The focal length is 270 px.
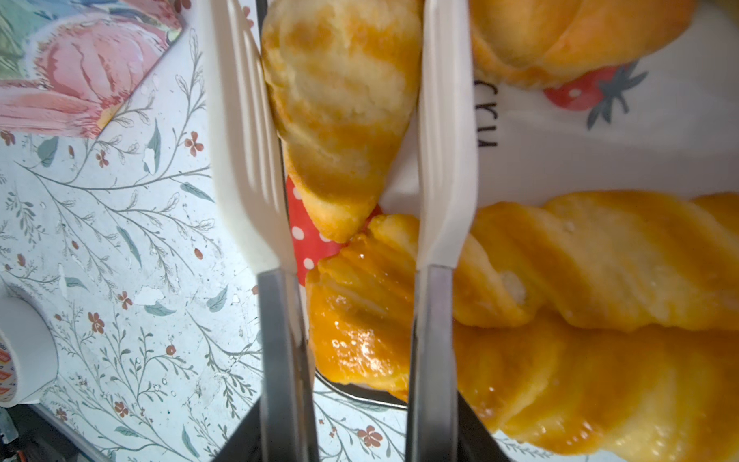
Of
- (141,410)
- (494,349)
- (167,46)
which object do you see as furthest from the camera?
(141,410)

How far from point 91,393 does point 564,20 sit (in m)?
0.412

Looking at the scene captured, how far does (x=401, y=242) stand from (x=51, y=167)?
0.952 feet

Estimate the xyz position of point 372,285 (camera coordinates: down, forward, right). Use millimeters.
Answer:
(21, 116, 1)

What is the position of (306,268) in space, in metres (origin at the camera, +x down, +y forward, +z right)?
(0.020, 0.153, -0.036)

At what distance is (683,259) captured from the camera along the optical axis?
0.291 feet

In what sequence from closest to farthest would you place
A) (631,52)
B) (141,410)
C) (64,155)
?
1. (631,52)
2. (64,155)
3. (141,410)

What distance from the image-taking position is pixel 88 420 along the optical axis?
25.6 centimetres

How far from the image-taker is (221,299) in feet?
0.617

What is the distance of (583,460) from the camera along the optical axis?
14.5cm

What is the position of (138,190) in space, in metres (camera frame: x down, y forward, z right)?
(-0.027, 0.191, -0.166)

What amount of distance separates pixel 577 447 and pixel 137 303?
28.3cm

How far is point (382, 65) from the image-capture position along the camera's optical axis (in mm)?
88

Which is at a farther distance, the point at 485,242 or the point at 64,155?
the point at 64,155

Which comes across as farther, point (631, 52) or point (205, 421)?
point (205, 421)

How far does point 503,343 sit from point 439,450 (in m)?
0.065

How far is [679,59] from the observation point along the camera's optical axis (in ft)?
0.349

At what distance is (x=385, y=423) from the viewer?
0.171 metres

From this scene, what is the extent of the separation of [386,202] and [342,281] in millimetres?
47

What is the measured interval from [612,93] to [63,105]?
27.4 cm

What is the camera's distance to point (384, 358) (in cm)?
11.7

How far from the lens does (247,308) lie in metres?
0.184

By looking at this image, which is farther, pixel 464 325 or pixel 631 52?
pixel 464 325
